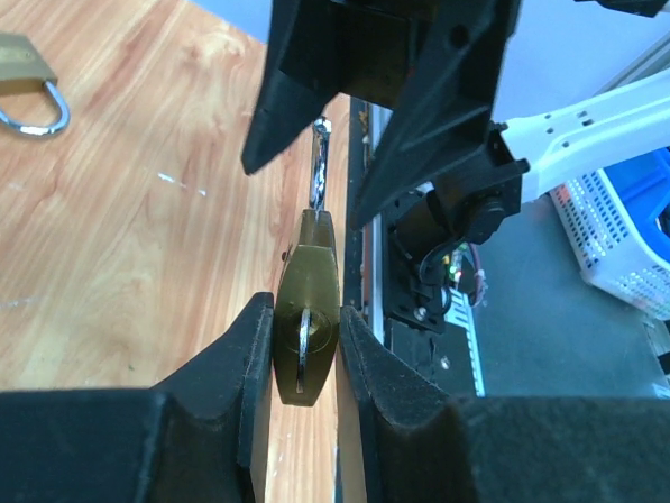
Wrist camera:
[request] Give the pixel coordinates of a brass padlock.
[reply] <305, 343>
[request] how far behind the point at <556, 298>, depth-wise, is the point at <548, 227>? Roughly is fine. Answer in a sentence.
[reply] Along the viewing axis, the point at <548, 227> lies beyond the point at <556, 298> by 112 millimetres.
